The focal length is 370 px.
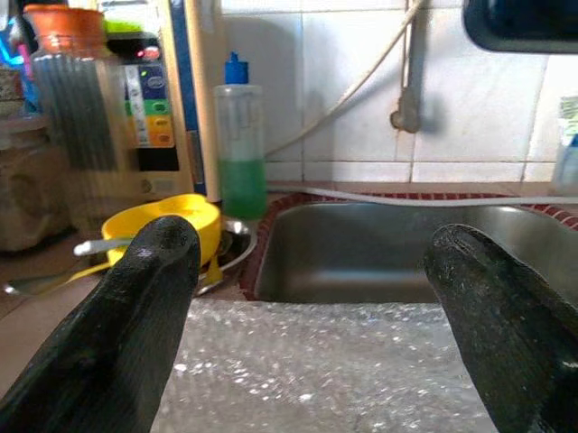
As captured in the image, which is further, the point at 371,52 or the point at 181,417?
the point at 371,52

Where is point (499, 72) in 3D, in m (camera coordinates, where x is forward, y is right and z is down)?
(0.582, 0.338, -0.234)

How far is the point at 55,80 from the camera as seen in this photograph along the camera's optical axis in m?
0.384

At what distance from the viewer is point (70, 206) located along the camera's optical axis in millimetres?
439

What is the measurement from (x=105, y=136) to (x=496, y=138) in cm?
60.6

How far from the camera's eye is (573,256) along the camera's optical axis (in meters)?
0.461

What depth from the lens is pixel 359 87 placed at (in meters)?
0.578

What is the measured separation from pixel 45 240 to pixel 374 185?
0.494 metres

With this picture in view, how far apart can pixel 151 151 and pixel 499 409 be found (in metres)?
0.484

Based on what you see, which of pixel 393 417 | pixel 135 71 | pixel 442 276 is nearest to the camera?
pixel 442 276

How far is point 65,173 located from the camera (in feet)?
1.394

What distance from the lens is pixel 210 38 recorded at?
1.492 ft

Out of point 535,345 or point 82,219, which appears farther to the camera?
point 82,219

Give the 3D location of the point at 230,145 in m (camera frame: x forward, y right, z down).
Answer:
(0.461, -0.078, -0.090)

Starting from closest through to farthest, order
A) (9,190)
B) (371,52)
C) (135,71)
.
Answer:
(9,190)
(135,71)
(371,52)

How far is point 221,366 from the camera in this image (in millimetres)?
228

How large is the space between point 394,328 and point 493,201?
39.8cm

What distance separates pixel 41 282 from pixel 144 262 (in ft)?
0.811

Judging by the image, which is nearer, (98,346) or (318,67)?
(98,346)

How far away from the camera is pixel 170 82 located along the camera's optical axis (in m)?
0.444

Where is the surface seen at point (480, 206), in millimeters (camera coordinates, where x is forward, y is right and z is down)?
(562, 295, -17)

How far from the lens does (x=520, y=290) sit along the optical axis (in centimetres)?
6.9

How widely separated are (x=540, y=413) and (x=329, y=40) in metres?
0.611
